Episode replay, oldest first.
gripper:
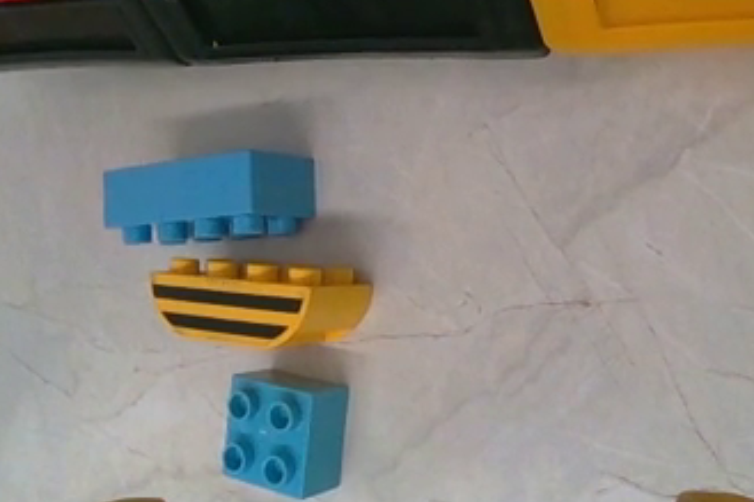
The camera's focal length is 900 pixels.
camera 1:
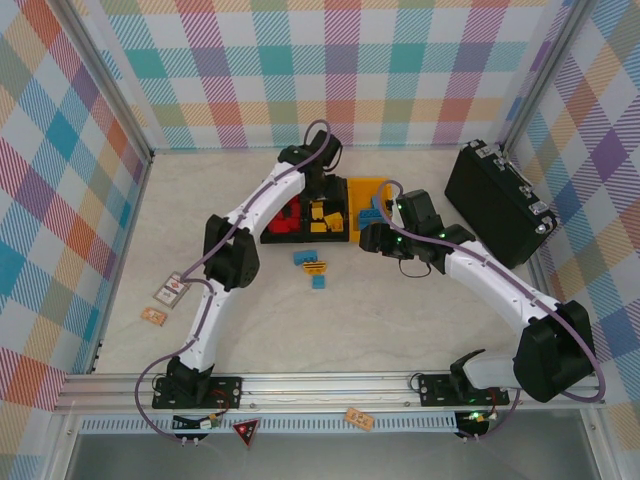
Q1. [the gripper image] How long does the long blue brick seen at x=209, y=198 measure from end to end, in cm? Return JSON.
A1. {"result_cm": 7.0}

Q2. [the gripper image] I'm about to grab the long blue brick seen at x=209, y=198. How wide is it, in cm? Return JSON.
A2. {"result_cm": 2.6}

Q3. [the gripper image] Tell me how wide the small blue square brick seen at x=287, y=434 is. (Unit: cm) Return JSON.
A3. {"result_cm": 3.7}

